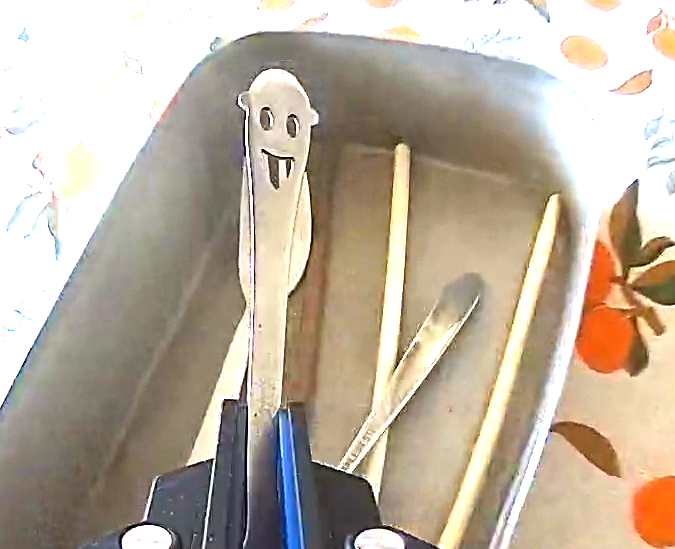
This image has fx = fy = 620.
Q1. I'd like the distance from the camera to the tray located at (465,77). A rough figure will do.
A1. Maybe 167 mm.

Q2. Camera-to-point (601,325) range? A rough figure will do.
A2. Looks like 175 mm.

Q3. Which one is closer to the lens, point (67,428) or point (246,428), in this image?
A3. That would be point (246,428).

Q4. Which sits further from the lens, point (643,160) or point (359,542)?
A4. Point (643,160), I'd say.

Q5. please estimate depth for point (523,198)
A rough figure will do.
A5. 194 mm or so.

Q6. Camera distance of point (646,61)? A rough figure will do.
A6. I'd estimate 216 mm.

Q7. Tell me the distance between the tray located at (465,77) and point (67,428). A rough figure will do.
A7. About 150 mm.

